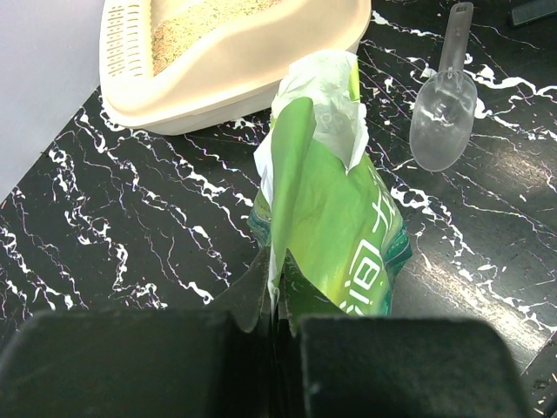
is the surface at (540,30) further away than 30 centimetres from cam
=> yes
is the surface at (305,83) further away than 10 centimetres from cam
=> yes
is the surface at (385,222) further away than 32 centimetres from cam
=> no
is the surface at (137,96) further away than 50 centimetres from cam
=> no
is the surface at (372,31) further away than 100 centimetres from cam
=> no
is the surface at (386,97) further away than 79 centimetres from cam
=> no
